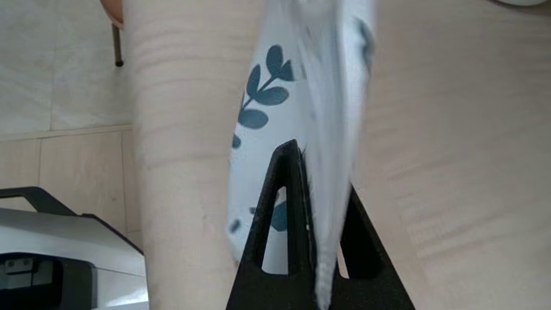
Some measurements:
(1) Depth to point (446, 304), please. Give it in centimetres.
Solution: 17.7 centimetres
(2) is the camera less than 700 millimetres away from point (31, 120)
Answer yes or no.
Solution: No
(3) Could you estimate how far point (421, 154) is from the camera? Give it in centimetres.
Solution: 22.5 centimetres
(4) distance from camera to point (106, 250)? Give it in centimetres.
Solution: 68.3 centimetres
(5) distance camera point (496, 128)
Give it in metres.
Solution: 0.244 metres
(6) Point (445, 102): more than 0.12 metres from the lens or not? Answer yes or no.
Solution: Yes
